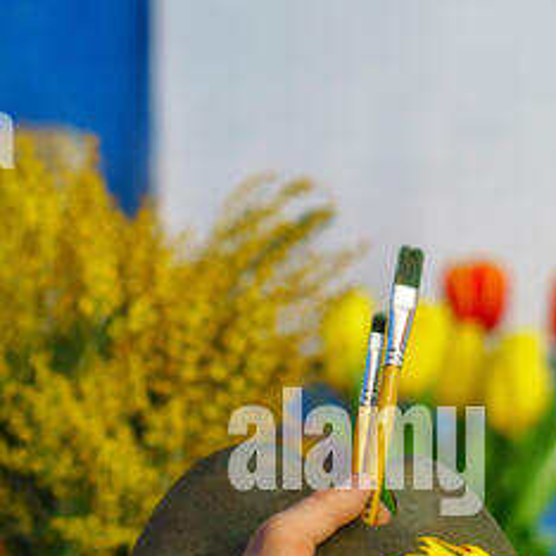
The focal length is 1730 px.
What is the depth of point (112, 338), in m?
1.367
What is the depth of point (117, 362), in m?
1.362
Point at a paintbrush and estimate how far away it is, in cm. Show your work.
Position in the image: (393, 371)
Endpoints: (369, 523), (412, 248)
Apparent size = √((412 − 369)² + (523 − 248)²) = 278 px
Actual size ≈ 17.1 cm
Depth = focal length × actual size / apparent size = 1730 × 17.1 / 278 = 106.4 cm
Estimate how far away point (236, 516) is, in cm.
105.3
